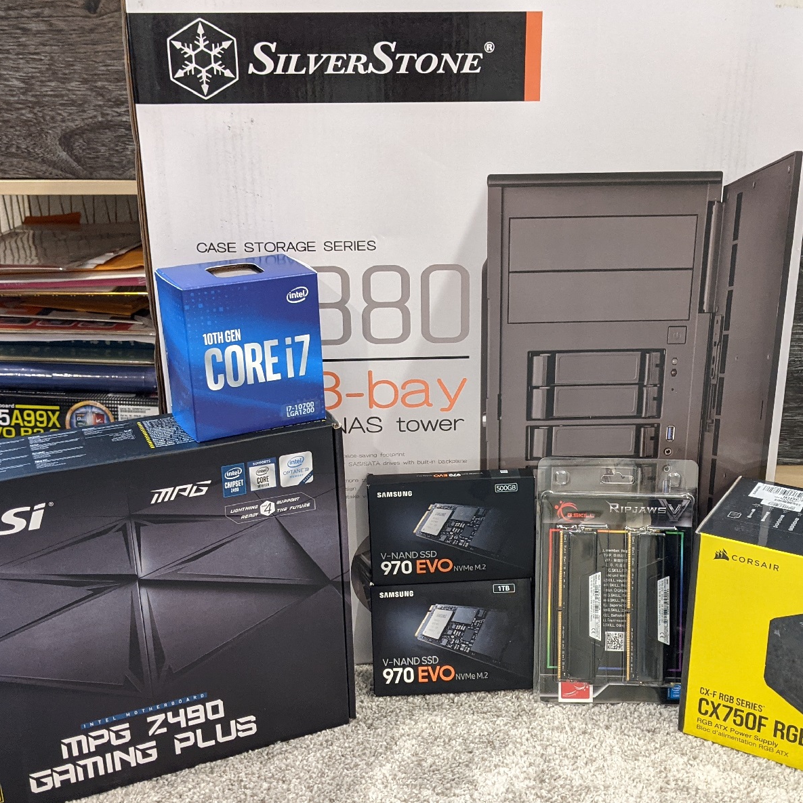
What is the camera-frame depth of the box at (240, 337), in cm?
81.2
